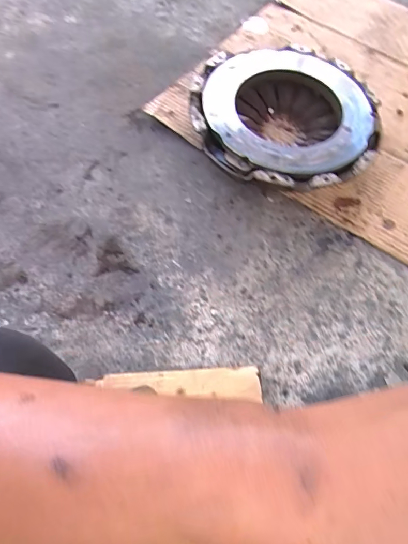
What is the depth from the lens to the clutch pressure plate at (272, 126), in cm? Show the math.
Edges: (191, 120), (380, 120)
True span across the view ≈ 31.2 cm
Span in pixels = 380 - 191 = 189 px
Focal length ≈ 380 px
Depth = focal length · true span / span in pixels = 380 · 31.2 / 189 = 62.7 cm
